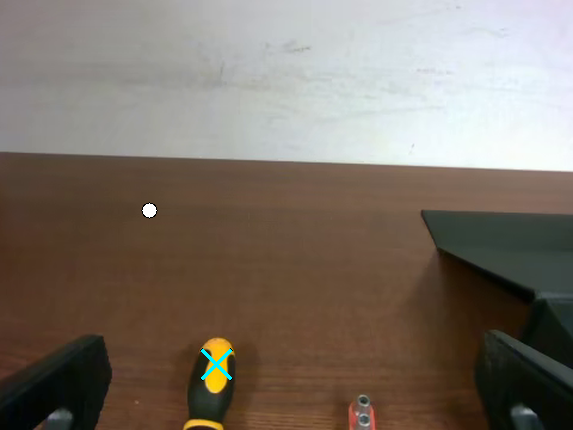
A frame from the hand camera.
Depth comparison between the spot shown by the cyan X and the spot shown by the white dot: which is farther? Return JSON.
{"result": "spot shown by the white dot"}
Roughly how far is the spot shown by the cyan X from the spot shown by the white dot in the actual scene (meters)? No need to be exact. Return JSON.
{"result_m": 0.29}
